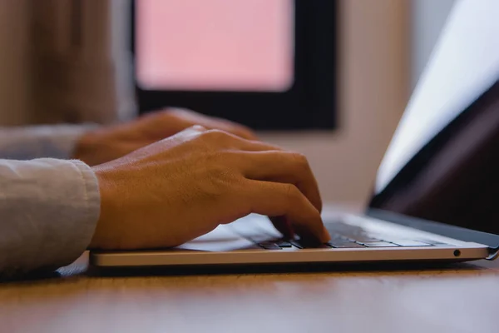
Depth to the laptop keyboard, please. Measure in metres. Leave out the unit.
0.495

